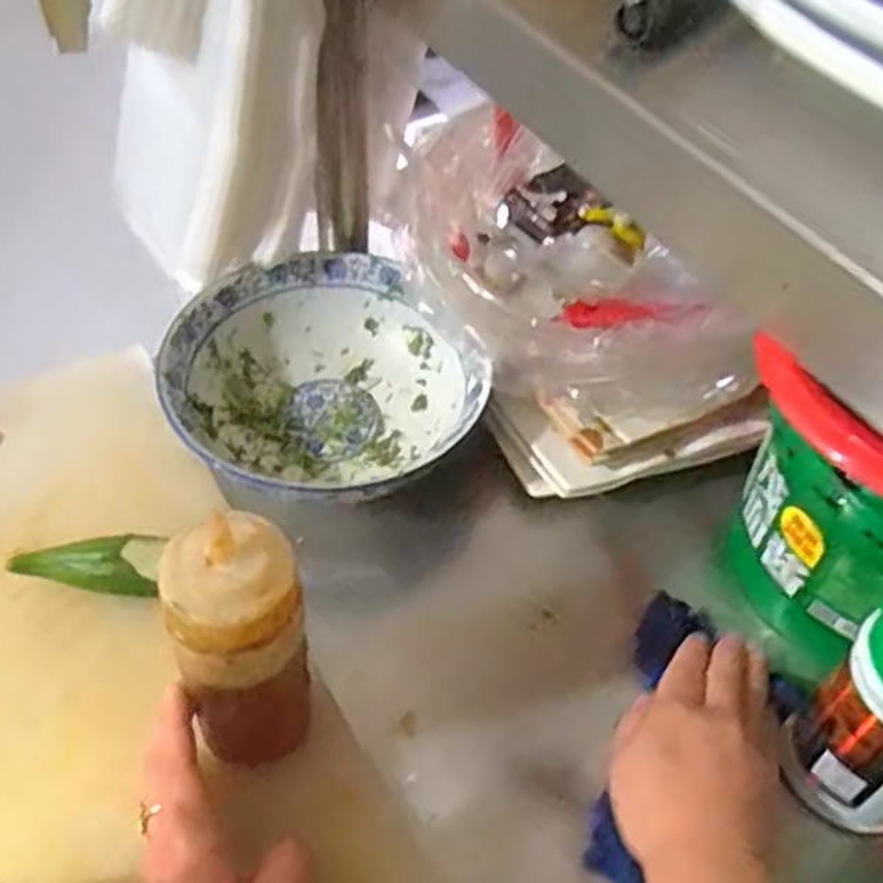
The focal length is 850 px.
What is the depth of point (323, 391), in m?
0.514
